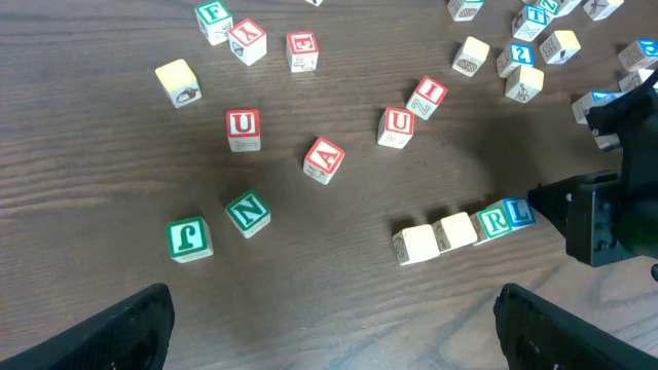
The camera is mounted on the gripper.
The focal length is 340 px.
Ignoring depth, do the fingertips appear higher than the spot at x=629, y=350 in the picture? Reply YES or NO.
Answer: YES
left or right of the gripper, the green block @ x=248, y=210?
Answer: left
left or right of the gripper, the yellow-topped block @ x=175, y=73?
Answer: left
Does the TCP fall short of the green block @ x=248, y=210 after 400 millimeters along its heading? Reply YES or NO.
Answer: NO
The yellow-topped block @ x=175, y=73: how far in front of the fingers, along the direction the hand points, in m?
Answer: roughly 0.268 meters
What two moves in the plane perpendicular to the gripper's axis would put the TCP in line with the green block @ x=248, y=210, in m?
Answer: 0.071 meters left / 0.074 meters down
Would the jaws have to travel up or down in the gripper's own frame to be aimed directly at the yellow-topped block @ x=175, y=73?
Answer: up
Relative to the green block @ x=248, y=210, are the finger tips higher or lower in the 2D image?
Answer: lower
